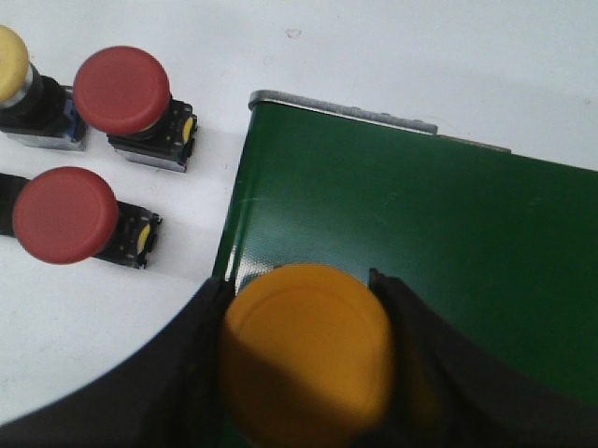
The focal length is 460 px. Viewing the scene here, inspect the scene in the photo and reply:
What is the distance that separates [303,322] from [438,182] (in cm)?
11.2

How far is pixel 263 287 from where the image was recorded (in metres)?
0.105

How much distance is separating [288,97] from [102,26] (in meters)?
0.150

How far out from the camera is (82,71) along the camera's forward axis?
187 mm

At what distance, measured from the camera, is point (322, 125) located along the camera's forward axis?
19.3 cm

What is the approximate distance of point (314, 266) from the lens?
0.109 m

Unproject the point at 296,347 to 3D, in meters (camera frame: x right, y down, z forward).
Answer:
(-0.001, 0.031, 0.099)

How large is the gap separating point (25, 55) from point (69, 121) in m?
0.049

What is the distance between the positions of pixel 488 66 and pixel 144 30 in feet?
0.682

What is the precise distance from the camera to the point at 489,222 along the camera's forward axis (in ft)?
0.617

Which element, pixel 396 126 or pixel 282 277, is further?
pixel 396 126

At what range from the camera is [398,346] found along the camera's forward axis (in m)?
0.102

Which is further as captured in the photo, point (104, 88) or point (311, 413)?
point (104, 88)

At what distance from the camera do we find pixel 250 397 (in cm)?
9.7

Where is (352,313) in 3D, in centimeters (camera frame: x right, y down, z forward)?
(1.2, 2.4, 10.2)

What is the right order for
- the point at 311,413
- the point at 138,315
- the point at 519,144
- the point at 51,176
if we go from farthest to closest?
the point at 519,144, the point at 138,315, the point at 51,176, the point at 311,413

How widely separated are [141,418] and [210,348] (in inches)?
1.42

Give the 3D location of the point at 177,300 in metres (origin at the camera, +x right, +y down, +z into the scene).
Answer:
(-0.065, 0.051, 0.244)

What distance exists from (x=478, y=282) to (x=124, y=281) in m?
0.175

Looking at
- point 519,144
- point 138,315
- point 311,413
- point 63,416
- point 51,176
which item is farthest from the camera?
point 519,144

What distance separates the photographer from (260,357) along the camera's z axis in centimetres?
9.9

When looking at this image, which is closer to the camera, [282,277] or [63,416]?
[63,416]

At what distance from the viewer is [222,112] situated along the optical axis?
266 millimetres
